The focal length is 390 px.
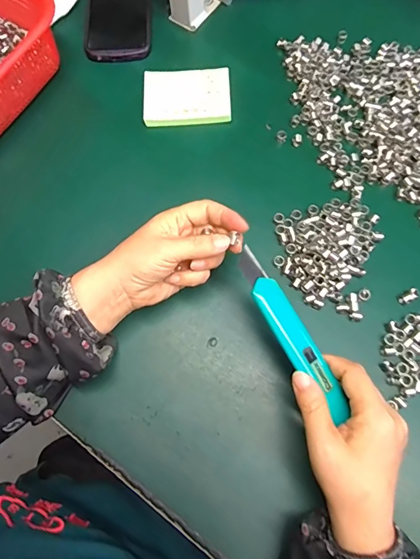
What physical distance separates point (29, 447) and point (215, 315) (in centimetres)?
33.9

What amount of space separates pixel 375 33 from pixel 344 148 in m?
0.178

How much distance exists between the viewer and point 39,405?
1.064 feet

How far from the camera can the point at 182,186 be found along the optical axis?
0.445 m

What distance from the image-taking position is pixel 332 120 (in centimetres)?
43.2

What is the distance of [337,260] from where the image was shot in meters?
0.367

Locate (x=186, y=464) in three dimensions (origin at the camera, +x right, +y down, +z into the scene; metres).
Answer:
(-0.020, 0.157, 0.333)

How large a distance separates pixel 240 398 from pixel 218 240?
143 millimetres

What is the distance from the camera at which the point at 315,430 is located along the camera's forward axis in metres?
0.267

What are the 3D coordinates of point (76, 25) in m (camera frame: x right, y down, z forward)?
(-0.169, -0.322, 0.499)

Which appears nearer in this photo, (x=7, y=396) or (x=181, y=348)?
(x=7, y=396)

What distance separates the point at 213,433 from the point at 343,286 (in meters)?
0.180

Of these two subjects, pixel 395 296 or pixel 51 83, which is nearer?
pixel 395 296

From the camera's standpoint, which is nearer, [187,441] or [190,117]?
[187,441]

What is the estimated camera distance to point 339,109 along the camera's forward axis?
438 millimetres

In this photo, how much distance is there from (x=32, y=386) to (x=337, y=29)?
52.1 cm

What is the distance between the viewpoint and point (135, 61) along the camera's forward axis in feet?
1.554

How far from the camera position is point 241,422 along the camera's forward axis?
1.123 feet

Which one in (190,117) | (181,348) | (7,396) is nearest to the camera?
(7,396)

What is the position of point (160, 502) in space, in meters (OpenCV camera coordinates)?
(-0.041, 0.185, 0.326)

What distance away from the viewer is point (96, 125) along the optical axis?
0.450m

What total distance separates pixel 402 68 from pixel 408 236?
21.0cm

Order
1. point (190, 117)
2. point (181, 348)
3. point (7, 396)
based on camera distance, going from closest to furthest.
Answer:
point (7, 396), point (181, 348), point (190, 117)
